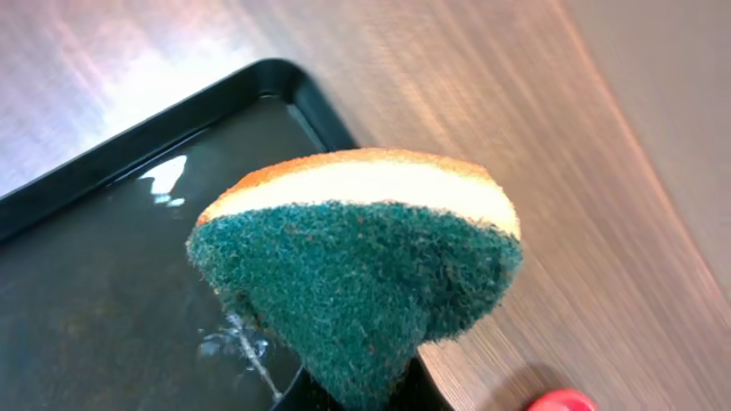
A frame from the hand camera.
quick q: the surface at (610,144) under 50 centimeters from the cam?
Yep
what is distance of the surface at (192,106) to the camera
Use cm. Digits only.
20.4
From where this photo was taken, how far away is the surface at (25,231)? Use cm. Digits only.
20.0
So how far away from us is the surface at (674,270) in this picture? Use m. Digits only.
0.368
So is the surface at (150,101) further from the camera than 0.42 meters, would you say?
Nope
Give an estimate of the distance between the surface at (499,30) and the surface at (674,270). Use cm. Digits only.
29.5
